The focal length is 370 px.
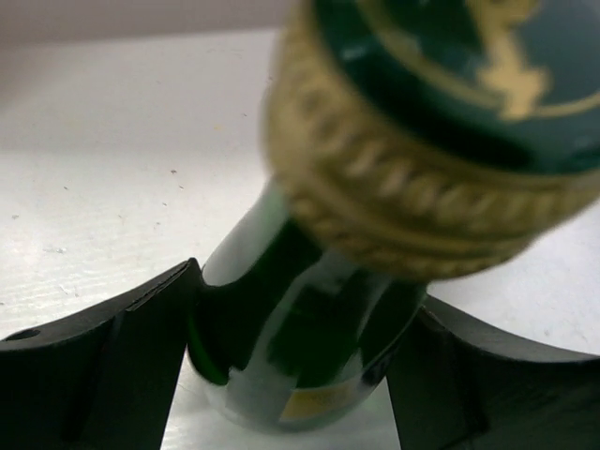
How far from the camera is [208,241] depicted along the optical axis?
21.1cm

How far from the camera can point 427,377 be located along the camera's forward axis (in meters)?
0.088

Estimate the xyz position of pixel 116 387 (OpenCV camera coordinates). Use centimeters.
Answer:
(-4.2, 3.7, 8.5)

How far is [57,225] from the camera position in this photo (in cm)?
20.1

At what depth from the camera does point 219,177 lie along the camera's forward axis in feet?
0.753

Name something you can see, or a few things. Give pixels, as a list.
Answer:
- small green bottle (309,328)

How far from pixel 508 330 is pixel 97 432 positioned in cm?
21.7

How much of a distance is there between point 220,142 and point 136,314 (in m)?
0.167

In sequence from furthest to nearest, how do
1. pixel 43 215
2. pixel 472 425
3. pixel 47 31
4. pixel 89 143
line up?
pixel 47 31
pixel 89 143
pixel 43 215
pixel 472 425

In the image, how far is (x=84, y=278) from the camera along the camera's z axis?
191mm

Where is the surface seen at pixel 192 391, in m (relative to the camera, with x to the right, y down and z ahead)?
(-0.051, 0.079, 0.176)

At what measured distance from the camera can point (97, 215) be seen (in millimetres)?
207

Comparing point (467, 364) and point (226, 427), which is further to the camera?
point (226, 427)

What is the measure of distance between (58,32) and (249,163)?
6.82 inches

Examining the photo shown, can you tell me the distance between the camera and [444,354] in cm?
7.8

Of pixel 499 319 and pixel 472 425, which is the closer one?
pixel 472 425

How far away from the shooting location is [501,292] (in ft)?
0.739

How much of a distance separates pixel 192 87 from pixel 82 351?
226 millimetres
